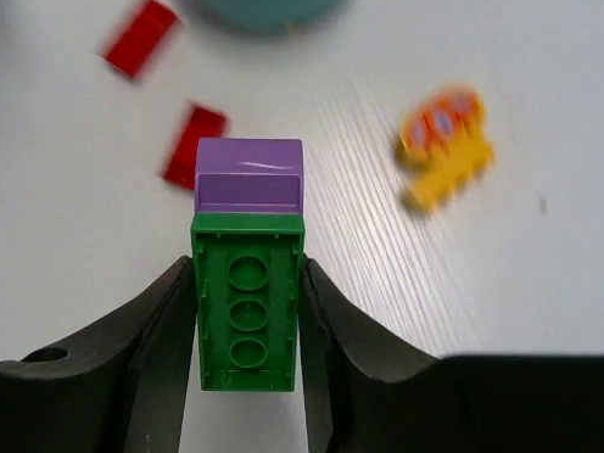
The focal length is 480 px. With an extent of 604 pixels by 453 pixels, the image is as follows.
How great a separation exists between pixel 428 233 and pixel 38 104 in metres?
0.335

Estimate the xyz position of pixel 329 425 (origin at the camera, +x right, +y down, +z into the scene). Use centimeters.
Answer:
(0.4, 3.3, 7.9)

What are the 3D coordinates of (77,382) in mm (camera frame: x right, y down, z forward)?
(-26, 18, 54)

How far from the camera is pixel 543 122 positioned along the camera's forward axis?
36.6 centimetres

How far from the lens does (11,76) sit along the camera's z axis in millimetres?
390

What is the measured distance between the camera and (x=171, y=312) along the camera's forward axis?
0.104m

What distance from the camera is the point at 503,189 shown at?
1.181ft

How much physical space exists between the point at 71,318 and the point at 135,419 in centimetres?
32.2

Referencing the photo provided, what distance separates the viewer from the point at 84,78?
15.24 inches

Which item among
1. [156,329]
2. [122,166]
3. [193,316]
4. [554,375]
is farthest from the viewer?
[122,166]

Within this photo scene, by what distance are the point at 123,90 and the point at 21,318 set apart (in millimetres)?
200

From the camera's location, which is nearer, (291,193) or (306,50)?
(291,193)

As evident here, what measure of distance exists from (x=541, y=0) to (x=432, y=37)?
88 millimetres

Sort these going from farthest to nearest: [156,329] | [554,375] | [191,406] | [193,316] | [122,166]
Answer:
[122,166]
[191,406]
[193,316]
[156,329]
[554,375]

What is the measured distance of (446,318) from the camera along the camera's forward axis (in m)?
0.349

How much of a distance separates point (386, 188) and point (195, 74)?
179mm

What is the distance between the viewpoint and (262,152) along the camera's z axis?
143 millimetres

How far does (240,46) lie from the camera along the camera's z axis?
38.5 cm

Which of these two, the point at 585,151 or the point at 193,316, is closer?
the point at 193,316

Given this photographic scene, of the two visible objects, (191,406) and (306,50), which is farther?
(306,50)

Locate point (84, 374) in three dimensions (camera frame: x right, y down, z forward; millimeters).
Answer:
(-28, 19, 59)

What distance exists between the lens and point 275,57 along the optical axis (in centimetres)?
38.2

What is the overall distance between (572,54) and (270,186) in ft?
1.113
